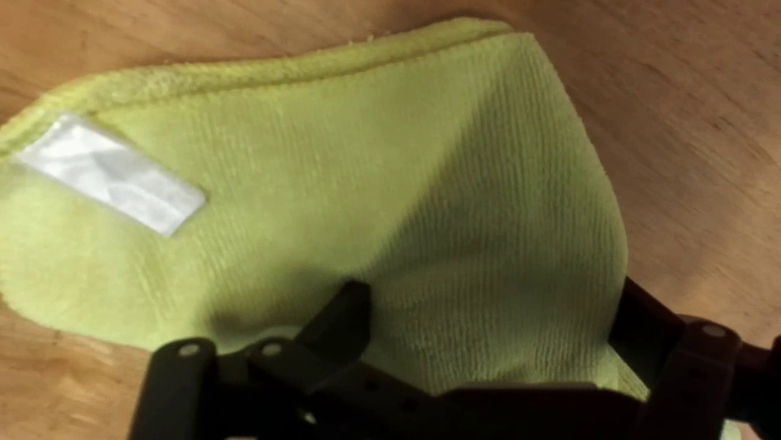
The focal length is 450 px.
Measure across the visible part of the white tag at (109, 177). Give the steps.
Actual size ~ 1.9 cm
Opposite edges: (98, 201), (127, 145)
Apparent size = sqrt((127 - 98)**2 + (201 - 145)**2) = 63 px
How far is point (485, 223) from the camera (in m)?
0.14
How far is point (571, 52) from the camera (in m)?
0.13
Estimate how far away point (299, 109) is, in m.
0.13
